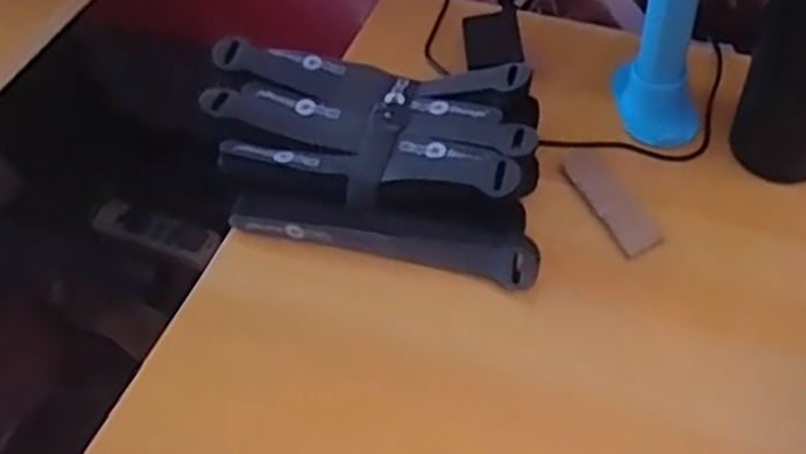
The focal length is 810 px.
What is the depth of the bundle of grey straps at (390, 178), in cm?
52.6
